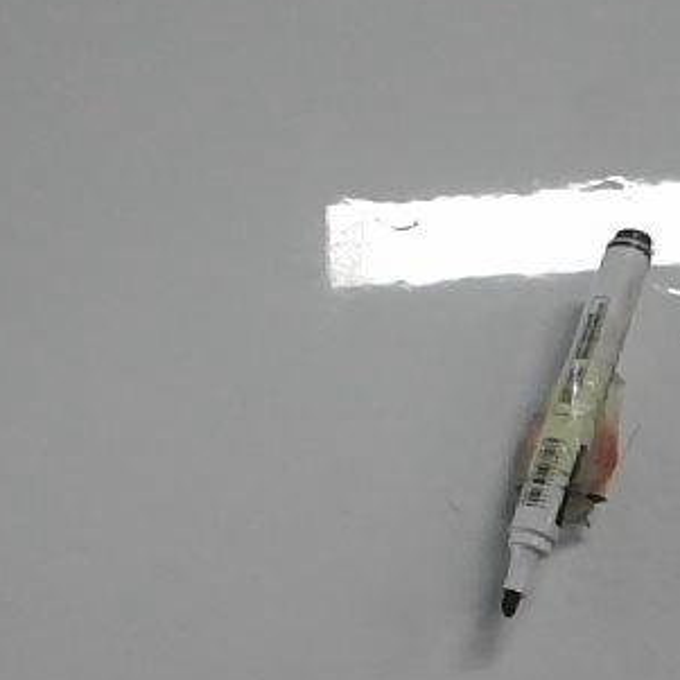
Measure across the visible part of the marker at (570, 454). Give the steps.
True size ≈ 12.9 cm
Endpoints: (523, 598), (645, 233)
Size in pixels = sqrt((645 - 523)^2 + (598 - 233)^2) = 385 px
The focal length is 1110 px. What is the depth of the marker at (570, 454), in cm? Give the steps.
Distance = focal length * true size / size in pixels = 1110 * 12.9 / 385 = 37.2 cm
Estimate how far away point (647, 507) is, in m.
0.364
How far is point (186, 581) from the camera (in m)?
0.349
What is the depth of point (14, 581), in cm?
34.7
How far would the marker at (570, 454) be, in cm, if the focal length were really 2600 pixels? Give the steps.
Distance = focal length * true size / size in pixels = 2600 * 12.9 / 385 = 87.1 cm
